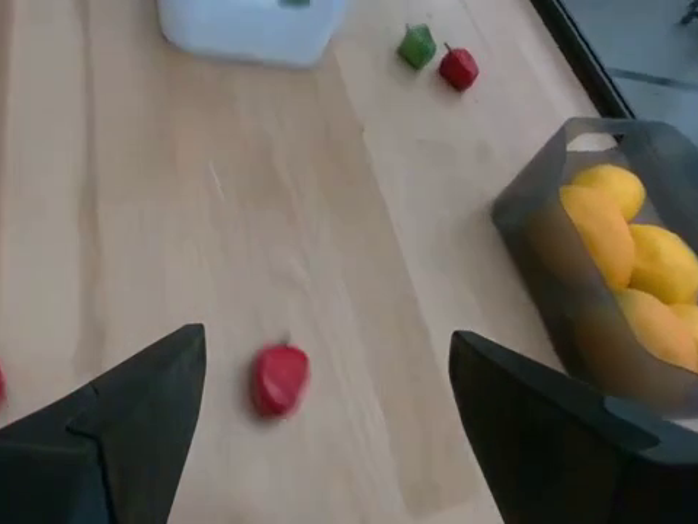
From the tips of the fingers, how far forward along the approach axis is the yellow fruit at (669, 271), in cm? 20.6
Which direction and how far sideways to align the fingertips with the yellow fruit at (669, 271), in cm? right: 25.4
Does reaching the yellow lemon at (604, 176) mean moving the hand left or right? right
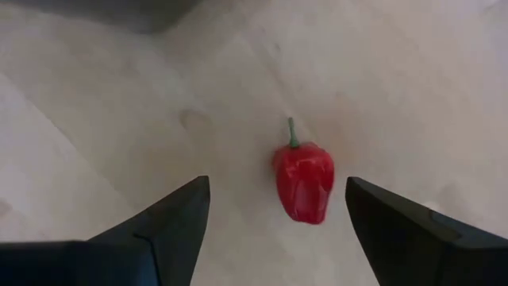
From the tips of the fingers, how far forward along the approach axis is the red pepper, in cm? 0.7
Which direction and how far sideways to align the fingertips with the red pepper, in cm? right: 1.0
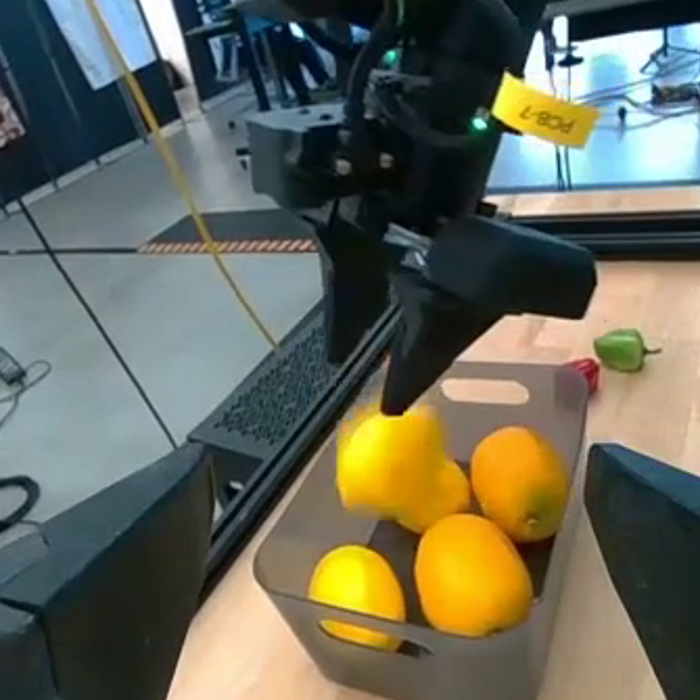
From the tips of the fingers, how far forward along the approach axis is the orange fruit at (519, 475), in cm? 23.6
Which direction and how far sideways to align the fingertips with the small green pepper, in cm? right: 19.8
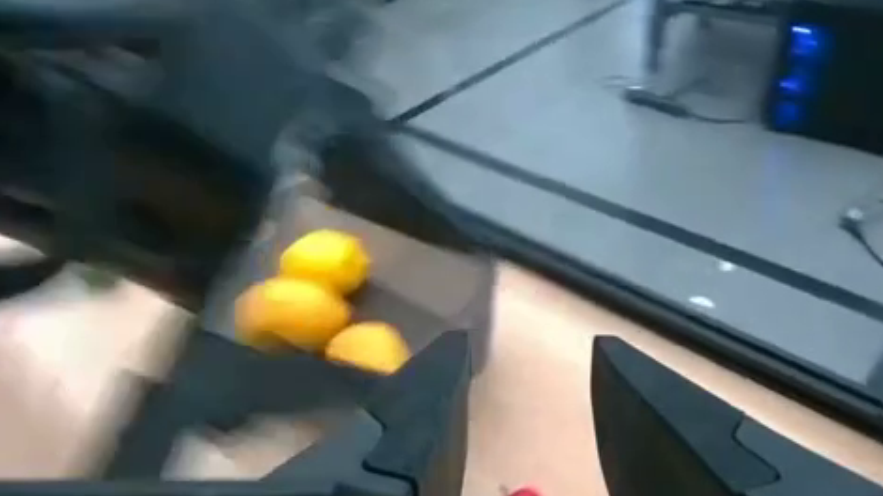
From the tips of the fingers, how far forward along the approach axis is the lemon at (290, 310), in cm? 27.0
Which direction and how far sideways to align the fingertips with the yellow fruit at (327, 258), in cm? left: 12.5
